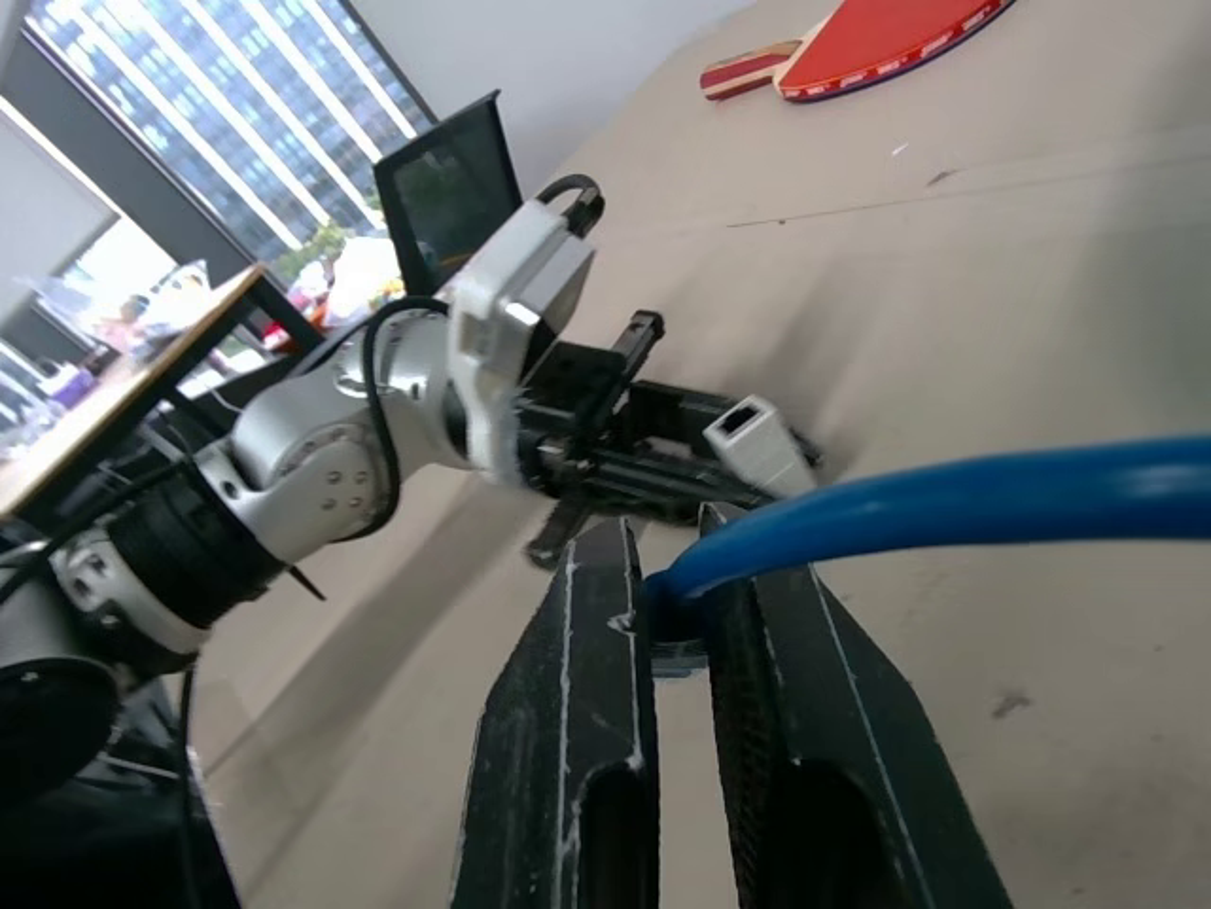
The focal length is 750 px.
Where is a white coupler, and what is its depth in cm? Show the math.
Location: (752, 428)
Opposite edges: (735, 475), (791, 433)
Apparent size = √((791 - 735)² + (475 - 433)²) = 70 px
Physical size ≈ 2.2 cm
Distance = focal length × physical size / apparent size = 750 × 2.2 / 70 = 23.6 cm
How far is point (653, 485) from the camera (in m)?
0.250
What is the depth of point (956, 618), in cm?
18.2
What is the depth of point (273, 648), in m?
0.382
